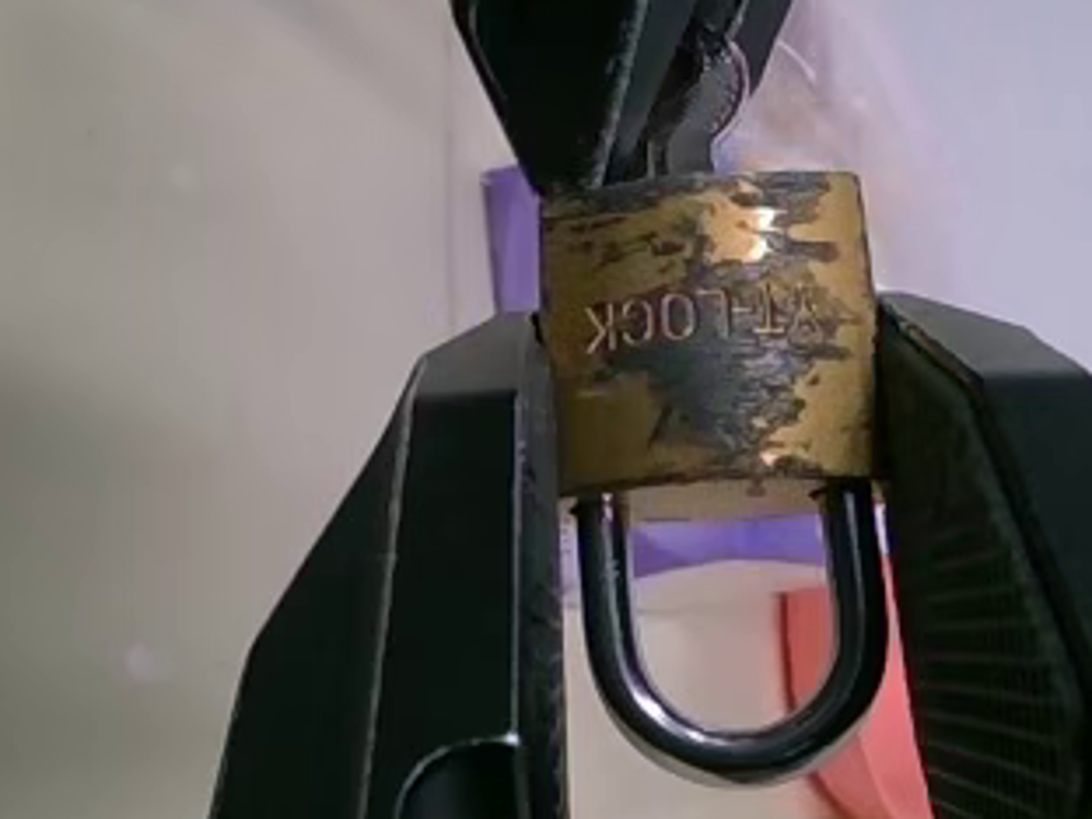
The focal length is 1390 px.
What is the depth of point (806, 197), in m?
0.099
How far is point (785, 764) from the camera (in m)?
0.093
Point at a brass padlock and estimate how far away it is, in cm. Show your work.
Location: (712, 306)
Endpoints: (705, 175), (717, 514)
Size in the image = √((717 − 705)² + (514 − 175)²) = 339 px
Actual size ≈ 2.5 cm
Distance = focal length × actual size / size in the image = 1390 × 2.5 / 339 = 10.3 cm
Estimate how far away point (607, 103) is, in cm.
11.0
